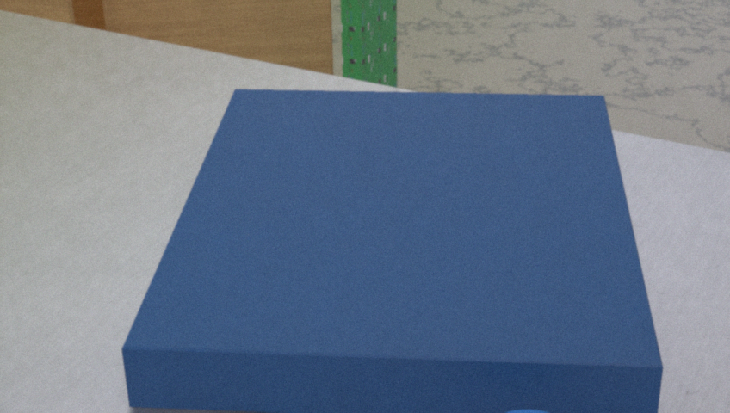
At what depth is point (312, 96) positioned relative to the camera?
67.1 cm

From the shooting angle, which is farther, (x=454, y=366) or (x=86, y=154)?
(x=86, y=154)

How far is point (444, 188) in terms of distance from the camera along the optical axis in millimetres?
576

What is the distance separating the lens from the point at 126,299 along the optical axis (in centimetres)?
55.0

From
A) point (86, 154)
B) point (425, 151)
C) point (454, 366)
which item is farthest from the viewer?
point (86, 154)

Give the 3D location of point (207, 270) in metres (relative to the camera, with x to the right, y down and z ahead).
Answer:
(-0.065, 0.027, 0.516)

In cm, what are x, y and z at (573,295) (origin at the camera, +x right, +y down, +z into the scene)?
(8.3, 3.5, 49.4)

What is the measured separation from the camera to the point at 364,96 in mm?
670

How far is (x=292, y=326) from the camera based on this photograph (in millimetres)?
478

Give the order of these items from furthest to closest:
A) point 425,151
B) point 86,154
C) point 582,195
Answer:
1. point 86,154
2. point 425,151
3. point 582,195

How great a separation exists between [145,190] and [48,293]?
0.102 meters

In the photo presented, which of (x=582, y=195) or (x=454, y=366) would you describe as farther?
(x=582, y=195)

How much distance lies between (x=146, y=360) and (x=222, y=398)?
1.27 inches

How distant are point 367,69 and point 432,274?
1449mm

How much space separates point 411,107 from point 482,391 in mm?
228

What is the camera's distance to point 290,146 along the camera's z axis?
2.026 feet

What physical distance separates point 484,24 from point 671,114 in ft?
2.232

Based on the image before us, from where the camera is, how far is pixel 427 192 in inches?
22.55

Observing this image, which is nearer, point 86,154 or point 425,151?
point 425,151

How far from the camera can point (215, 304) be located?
493mm

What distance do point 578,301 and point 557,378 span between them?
0.043m

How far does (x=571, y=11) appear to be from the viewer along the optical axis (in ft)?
10.883

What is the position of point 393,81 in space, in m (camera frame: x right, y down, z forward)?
(0.047, -0.204, 2.033)
